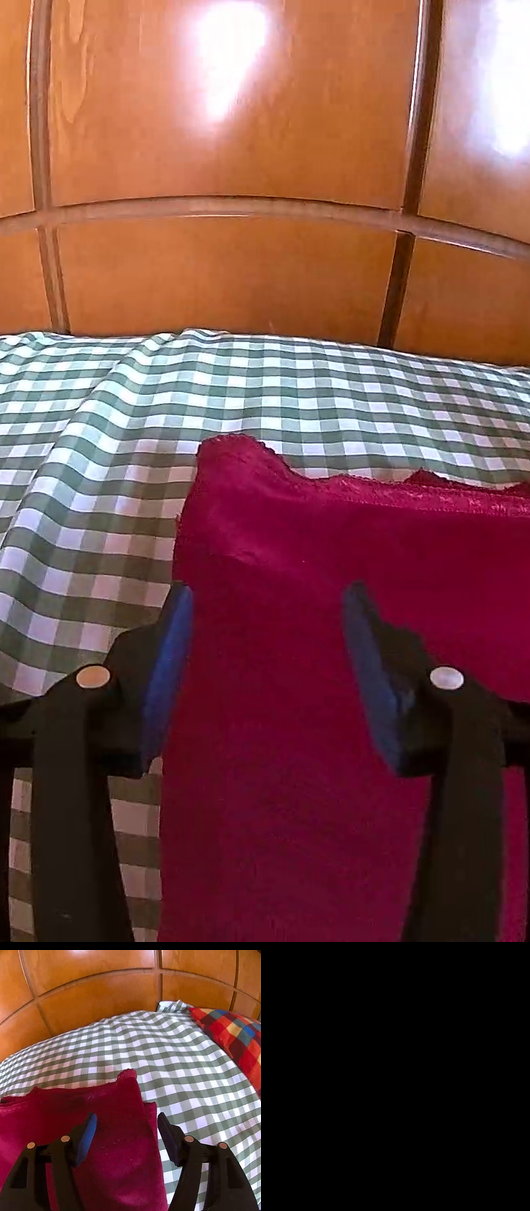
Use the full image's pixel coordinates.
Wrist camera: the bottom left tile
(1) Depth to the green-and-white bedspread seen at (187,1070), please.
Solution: 19.3 centimeters
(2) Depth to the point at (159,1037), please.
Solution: 24.4 centimeters
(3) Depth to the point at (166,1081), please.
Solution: 18.0 centimeters
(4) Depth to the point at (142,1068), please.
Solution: 20.0 centimeters
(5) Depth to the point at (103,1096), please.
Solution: 14.9 centimeters
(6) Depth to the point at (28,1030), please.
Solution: 30.8 centimeters
